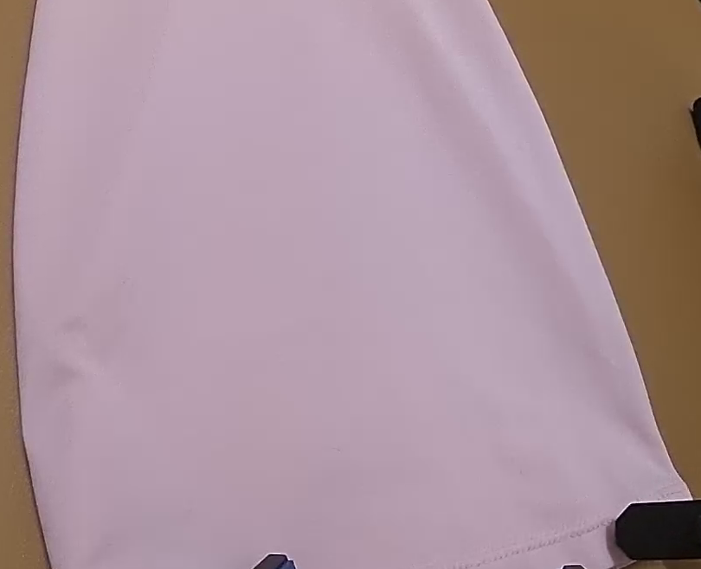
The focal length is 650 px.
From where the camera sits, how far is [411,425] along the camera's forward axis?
180 mm

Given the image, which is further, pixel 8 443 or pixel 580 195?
pixel 580 195

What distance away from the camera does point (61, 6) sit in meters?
0.194

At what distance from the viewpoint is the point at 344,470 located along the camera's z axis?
0.165 metres

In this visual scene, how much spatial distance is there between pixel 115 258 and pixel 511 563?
0.462ft

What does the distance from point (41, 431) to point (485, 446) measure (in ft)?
0.412

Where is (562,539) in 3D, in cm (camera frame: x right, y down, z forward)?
(6.6, 7.8, 18.3)

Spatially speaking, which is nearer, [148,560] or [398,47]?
[148,560]

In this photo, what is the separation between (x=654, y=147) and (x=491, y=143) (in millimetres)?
136

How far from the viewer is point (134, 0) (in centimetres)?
20.8

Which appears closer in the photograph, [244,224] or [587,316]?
[244,224]

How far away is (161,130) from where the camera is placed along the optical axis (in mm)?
189

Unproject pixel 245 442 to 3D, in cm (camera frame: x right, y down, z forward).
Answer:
(-2.7, 3.9, 15.8)

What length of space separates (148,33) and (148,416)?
0.131m

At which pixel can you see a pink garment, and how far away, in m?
(290, 235), 0.192 m

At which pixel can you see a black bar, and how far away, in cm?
[678,538], 17.2 cm

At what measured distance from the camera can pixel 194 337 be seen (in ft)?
0.542

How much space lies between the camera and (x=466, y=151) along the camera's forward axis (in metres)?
0.244

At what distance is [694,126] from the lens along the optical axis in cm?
37.4
